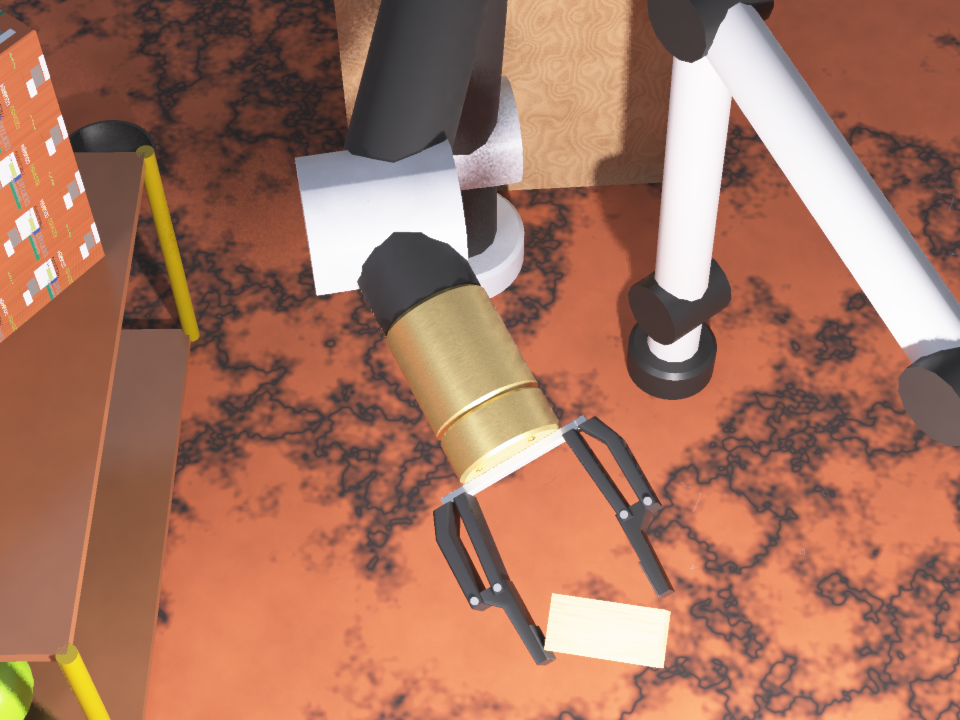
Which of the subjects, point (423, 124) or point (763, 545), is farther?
point (763, 545)

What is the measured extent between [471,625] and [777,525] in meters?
0.246

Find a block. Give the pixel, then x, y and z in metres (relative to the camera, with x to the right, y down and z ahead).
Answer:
(607, 630), at (0.070, 0.148, 0.890)

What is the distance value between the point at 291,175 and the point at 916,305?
0.675 metres

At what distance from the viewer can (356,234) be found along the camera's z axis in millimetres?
941

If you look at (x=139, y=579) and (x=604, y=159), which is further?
(x=604, y=159)

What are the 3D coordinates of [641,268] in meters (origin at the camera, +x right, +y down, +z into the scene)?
(0.137, -0.078, 1.382)

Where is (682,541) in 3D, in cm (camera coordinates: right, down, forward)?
(15.2, 13.7, 122.7)

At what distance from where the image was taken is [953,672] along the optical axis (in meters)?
1.162

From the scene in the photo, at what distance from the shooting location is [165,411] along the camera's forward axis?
1.290m

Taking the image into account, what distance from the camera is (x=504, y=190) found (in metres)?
1.435

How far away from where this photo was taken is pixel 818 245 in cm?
139.5

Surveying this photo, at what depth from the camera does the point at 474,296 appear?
0.939 metres

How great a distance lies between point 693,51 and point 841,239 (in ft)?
0.501

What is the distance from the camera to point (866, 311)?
1.353 metres

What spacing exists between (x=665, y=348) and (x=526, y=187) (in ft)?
0.789

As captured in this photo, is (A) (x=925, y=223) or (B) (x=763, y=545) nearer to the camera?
(B) (x=763, y=545)

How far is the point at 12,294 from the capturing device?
1052mm
